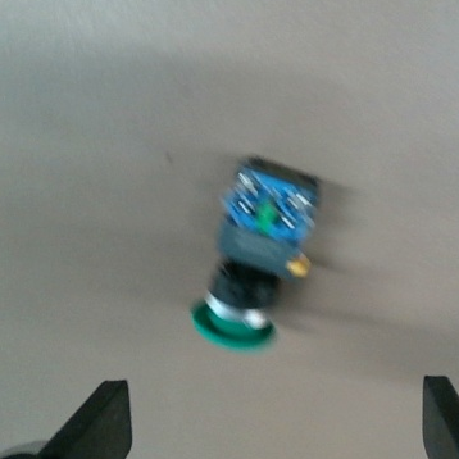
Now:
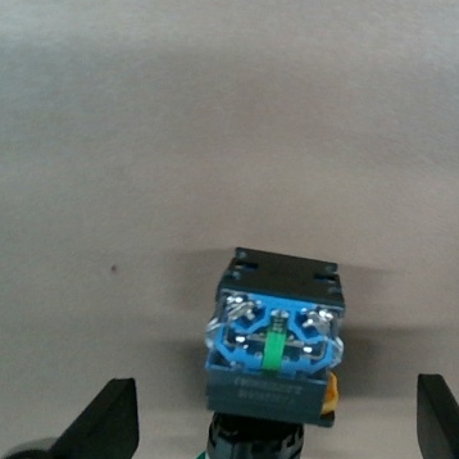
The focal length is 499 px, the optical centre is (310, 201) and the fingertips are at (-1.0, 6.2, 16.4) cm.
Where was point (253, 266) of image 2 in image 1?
[263, 164]
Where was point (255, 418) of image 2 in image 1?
[247, 265]
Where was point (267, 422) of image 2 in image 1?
[255, 270]
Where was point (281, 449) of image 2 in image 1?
[258, 287]
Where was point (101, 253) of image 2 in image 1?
[161, 143]
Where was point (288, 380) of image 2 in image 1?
[273, 240]
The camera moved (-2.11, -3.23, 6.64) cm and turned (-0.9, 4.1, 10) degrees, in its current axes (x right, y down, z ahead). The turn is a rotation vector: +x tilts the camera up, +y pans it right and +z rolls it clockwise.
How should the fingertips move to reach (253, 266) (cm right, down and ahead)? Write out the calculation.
Same point in image 1: (263, 164)
Lens distortion: small
Corrected for the turn = (263, 164) rotated by (0.9, -4.1, -10) degrees = (220, 168)
Parallax in y = 168 - 266 = -98 px
Pixels from centre = 168 - 201 = -33 px
Depth = (focal length · move down - pixels from centre · move ahead) / parallax = (499 · (-3.23) - (-33) · 6.64) / (-98) = (-1611.77 - (-219.12)) / (-98) = -1392.65 / (-98) = 14.2 cm
Right of the camera = (x - centre x) · depth / focal length = (253 - 310) · 14.2 / 499 = -1.6 cm
Down from the camera = (y - centre y) · depth / focal length = (266 - 201) · 14.2 / 499 = 1.8 cm
Offset = (right, down, depth) - fingertips = (-1.6, 1.8, 14.2) - (-1.0, 6.2, 16.4) = (-0.6, -4.4, -2.2) cm
Between the fingers? no
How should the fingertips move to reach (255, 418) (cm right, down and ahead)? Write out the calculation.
Same point in image 1: (247, 265)
Lens distortion: small
Corrected for the turn = (247, 265) rotated by (0.9, -4.1, -10) degrees = (222, 271)
Parallax in y = 271 - 418 = -147 px
Pixels from centre = 271 - 201 = 70 px
Depth = (focal length · move down - pixels from centre · move ahead) / parallax = (499 · (-3.23) - 70 · 6.64) / (-147) = (-1611.77 - 464.8) / (-147) = -2076.57 / (-147) = 14.1 cm
Right of the camera = (x - centre x) · depth / focal length = (255 - 310) · 14.1 / 499 = -1.6 cm
Down from the camera = (y - centre y) · depth / focal length = (418 - 201) · 14.1 / 499 = 6.1 cm
Offset = (right, down, depth) - fingertips = (-1.6, 6.1, 14.1) - (-1.0, 6.2, 16.4) = (-0.6, -0.1, -2.3) cm
Between the fingers? yes
